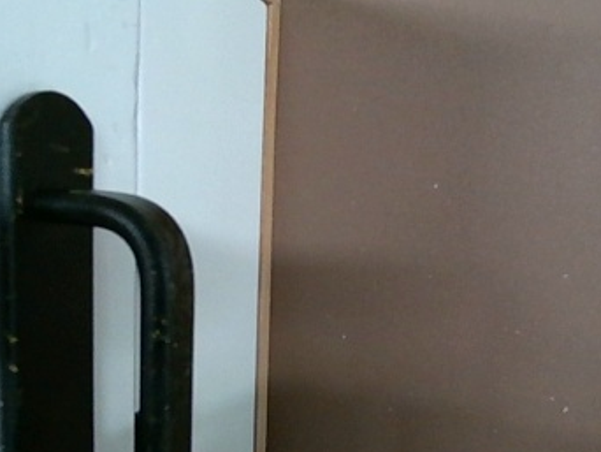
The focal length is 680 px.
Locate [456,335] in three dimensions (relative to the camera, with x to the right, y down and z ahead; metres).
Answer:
(0.067, 0.047, 0.286)

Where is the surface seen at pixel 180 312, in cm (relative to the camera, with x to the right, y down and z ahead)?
(-2.4, 1.8, 14.1)

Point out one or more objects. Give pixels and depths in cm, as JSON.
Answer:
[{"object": "handle bar", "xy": [162, 412], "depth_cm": 14.0}]

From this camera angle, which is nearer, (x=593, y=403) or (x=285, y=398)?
(x=593, y=403)

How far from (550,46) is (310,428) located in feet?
0.639

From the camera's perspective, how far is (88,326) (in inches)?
6.55

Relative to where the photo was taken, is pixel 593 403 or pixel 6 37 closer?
pixel 6 37

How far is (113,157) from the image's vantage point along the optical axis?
18.5 centimetres

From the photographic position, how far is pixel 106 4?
17.8 centimetres

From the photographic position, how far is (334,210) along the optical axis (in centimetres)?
30.0

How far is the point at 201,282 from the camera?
244 mm

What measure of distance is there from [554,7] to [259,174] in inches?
5.42

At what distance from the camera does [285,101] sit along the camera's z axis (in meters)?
0.304

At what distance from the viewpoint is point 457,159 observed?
0.282 metres

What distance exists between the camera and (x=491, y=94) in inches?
10.86

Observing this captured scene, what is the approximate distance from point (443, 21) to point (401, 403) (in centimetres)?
16.4

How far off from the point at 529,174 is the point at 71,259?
0.186 meters

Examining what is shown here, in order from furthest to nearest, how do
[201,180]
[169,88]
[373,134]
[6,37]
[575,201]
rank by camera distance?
1. [373,134]
2. [575,201]
3. [201,180]
4. [169,88]
5. [6,37]
